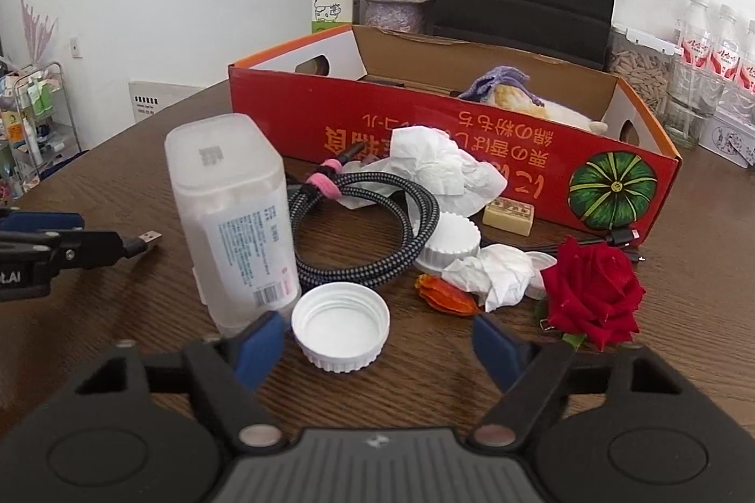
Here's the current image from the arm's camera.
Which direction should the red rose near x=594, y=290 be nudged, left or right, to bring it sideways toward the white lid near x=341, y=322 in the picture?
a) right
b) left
b

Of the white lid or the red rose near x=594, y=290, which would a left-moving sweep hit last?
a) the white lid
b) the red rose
a

